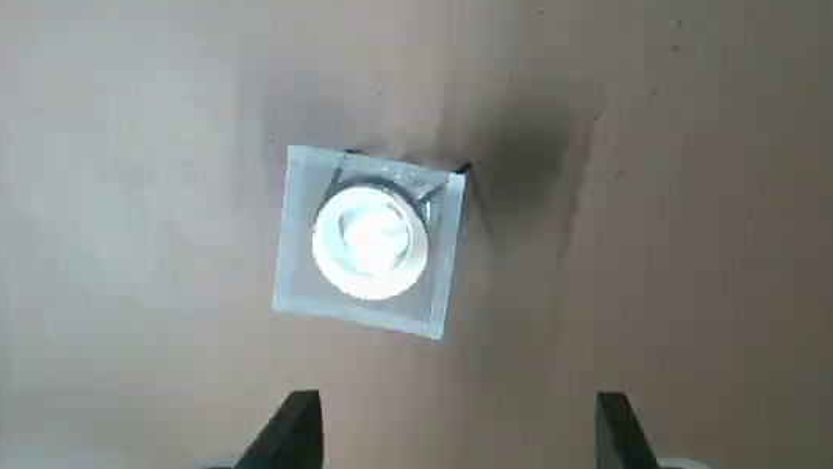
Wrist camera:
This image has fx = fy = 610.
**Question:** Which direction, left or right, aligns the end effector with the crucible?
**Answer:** left

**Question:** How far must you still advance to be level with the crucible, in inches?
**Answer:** 10.7

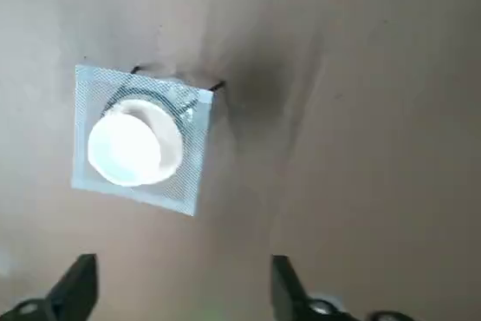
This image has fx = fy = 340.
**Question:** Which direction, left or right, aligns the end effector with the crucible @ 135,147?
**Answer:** left

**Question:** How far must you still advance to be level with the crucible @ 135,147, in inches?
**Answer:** 6.2

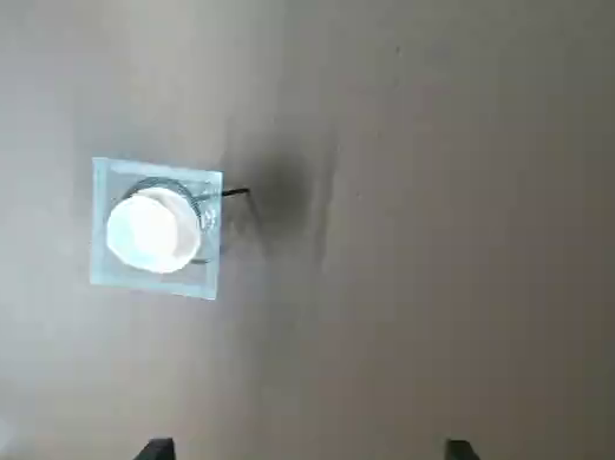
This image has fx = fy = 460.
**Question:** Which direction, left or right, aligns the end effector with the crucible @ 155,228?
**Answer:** left

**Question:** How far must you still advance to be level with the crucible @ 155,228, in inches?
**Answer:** 11.6

